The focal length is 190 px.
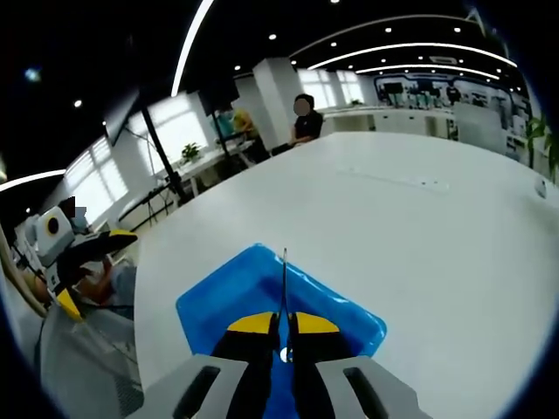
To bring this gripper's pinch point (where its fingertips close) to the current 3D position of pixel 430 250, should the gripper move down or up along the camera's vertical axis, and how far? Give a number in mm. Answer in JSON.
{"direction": "up", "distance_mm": 26}

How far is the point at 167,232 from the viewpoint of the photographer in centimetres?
48.4

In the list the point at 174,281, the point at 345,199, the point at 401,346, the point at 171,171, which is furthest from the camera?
the point at 171,171

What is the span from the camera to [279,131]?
393.7 cm

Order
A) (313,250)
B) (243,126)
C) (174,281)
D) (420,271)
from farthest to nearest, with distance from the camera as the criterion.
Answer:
1. (243,126)
2. (174,281)
3. (313,250)
4. (420,271)

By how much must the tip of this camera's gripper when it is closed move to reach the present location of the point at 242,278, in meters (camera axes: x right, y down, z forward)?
(-0.051, 0.004, 0.084)

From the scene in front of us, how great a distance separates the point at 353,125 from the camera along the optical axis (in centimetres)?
285.2

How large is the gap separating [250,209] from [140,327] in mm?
345

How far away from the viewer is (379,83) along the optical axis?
4329 millimetres

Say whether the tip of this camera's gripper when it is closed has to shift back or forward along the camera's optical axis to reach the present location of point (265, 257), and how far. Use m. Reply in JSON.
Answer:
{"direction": "forward", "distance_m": 0.077}

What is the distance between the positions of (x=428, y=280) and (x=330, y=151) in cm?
62.4

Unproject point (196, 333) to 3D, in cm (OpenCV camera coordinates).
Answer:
(-8.4, 10.8, 14.4)

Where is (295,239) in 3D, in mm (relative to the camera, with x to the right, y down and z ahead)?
(22, 25, 288)

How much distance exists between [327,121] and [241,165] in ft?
5.336

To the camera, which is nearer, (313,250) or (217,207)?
(313,250)

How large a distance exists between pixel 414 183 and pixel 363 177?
125mm

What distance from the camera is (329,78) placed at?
176.09 inches

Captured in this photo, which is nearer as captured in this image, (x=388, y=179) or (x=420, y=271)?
(x=420, y=271)

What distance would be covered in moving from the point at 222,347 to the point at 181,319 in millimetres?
114

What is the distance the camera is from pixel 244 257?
0.206 meters

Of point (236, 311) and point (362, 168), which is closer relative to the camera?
point (236, 311)

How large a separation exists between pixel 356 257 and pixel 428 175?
0.320m

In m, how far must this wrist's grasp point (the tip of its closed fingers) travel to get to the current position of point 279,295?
0.078

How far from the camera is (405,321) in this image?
129 millimetres

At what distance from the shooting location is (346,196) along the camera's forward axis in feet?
1.153

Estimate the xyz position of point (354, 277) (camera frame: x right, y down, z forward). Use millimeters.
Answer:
(85, 63, 198)

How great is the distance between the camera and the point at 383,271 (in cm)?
18.8
